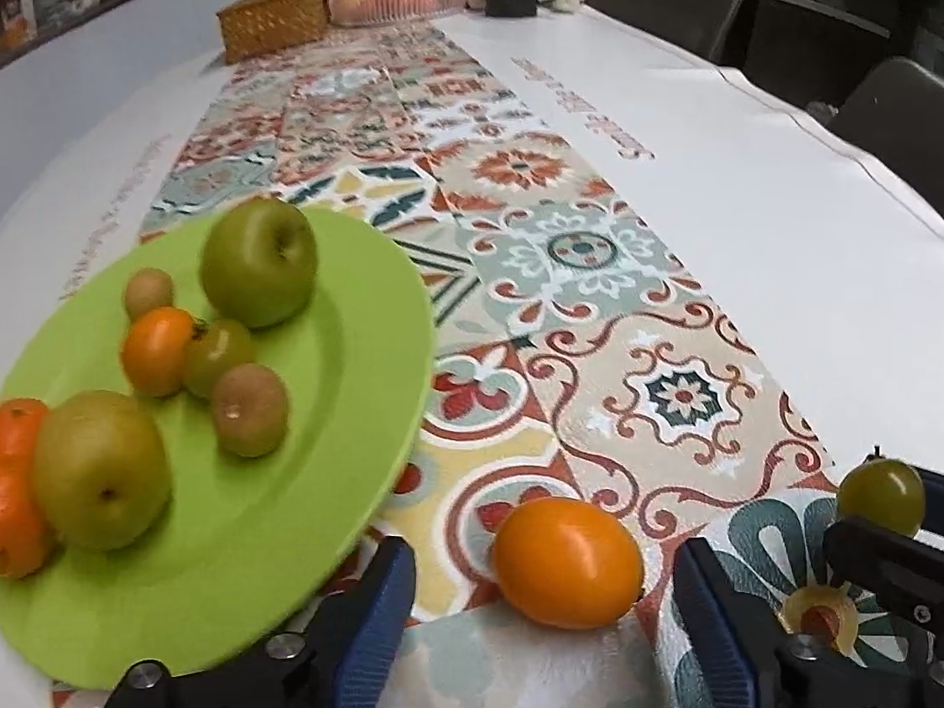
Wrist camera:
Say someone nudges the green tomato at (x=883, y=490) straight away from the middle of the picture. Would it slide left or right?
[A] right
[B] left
[A]
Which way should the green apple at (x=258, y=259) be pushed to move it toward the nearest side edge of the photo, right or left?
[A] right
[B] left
[B]
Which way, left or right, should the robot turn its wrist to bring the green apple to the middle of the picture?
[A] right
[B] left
[B]
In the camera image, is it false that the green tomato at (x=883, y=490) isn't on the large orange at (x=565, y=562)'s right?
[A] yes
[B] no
[A]
